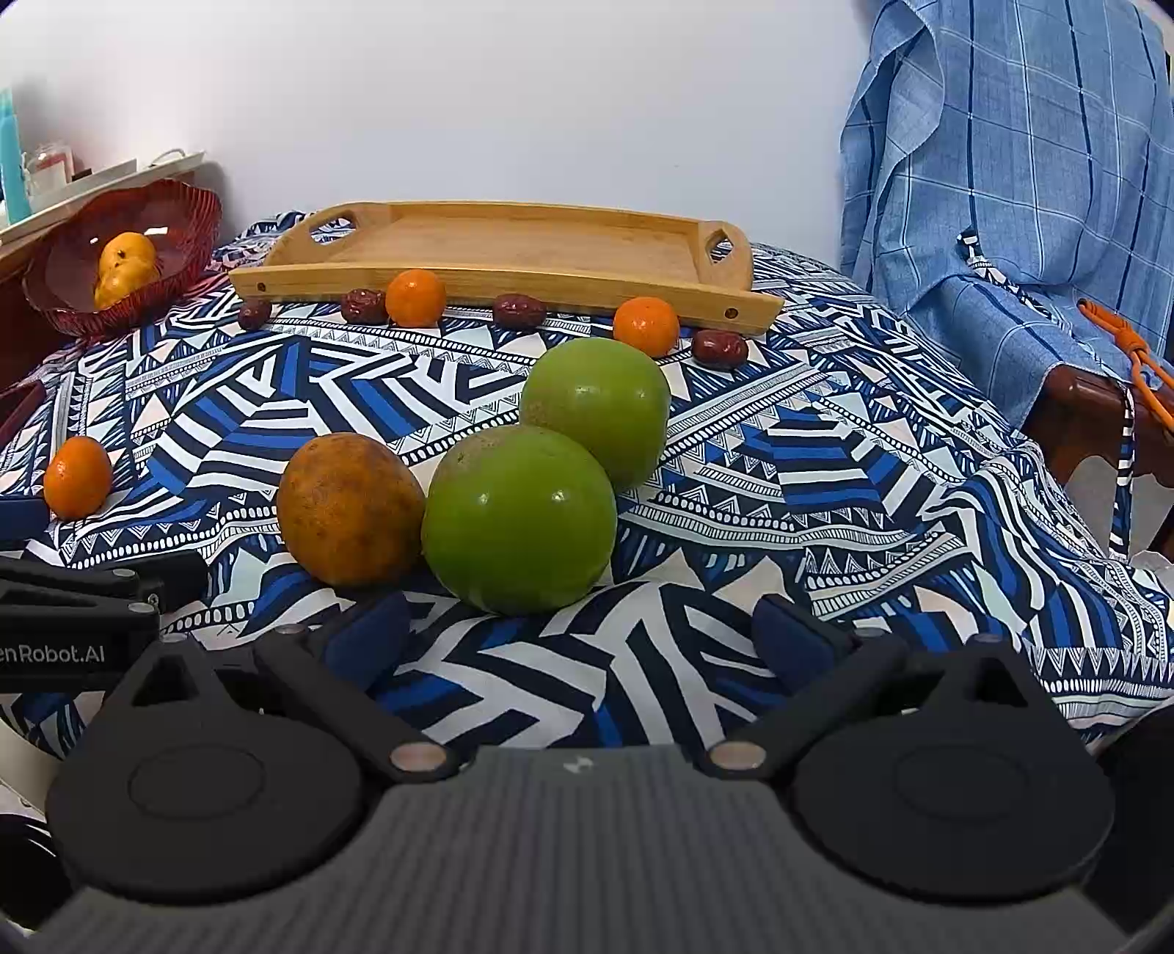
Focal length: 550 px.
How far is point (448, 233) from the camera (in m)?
0.458
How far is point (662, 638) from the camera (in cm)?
14.3
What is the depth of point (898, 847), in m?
0.038
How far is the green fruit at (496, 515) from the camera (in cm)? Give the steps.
Actual size ≈ 5.2 cm
Edges: (427, 503), (614, 537)
Apparent size = √((614 - 427)² + (537 - 503)²) = 190 px
Distance from the camera = focal length × actual size / apparent size = 550 × 5.2 / 190 = 15.1 cm
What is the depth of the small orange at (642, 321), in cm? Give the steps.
Actual size ≈ 3.6 cm
Edges: (618, 309), (678, 339)
Apparent size = √((678 - 618)² + (339 - 309)²) = 67 px
Distance from the camera = focal length × actual size / apparent size = 550 × 3.6 / 67 = 29.6 cm
